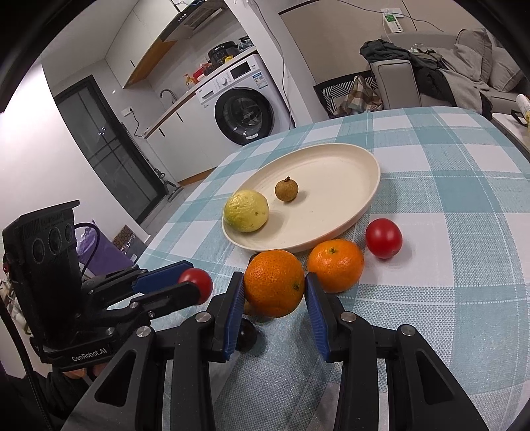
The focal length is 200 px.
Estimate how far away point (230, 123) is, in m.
1.369
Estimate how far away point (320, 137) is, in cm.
38.0
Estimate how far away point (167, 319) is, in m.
0.203
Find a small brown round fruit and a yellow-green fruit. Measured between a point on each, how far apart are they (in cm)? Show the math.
Small brown round fruit: at (286, 190), depth ≈ 23.5 cm
Yellow-green fruit: at (245, 213), depth ≈ 21.1 cm
Difference across the image ≈ 5.2 cm
Depth difference = 23.5 - 21.1 = 2.4 cm
Straight-line distance = √(difference across the image² + depth difference²) = √(5.2² + 2.4²) = 5.7 cm
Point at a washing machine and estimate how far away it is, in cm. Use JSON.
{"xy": [241, 102], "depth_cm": 134.0}
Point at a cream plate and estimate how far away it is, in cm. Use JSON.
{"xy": [335, 177], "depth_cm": 24.2}
